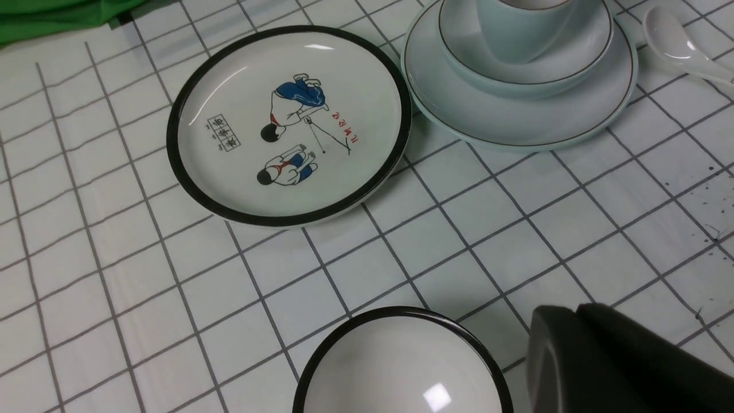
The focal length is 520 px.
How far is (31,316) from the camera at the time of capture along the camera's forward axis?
0.365 metres

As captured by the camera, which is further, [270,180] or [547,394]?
[270,180]

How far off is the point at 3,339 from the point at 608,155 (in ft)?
1.479

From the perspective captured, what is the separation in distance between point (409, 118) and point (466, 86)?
63 millimetres

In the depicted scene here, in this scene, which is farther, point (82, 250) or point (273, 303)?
point (82, 250)

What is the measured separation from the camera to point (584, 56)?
41.2 centimetres

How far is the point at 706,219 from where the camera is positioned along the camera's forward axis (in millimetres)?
356

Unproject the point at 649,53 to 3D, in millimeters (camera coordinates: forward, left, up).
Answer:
(424, -230, 130)

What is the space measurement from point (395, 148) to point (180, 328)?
0.195 m

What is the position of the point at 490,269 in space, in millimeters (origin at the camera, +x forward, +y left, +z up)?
(353, -83, -39)

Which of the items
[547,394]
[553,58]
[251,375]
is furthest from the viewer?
[553,58]

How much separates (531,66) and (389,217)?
17.5 centimetres

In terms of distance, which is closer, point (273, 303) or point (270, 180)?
point (273, 303)

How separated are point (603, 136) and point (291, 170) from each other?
238 mm

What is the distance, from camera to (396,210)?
379 millimetres

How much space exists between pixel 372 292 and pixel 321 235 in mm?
57

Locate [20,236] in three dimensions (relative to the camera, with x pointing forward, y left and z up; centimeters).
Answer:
(39.5, 26.4, -1.8)

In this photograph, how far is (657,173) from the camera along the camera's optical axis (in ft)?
1.232

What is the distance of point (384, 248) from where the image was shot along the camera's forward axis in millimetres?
367

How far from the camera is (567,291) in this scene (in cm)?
34.2

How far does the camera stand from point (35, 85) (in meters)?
0.465

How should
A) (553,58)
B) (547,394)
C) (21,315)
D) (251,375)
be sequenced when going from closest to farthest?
(547,394) → (251,375) → (21,315) → (553,58)

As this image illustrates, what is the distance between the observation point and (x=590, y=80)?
1.342 ft
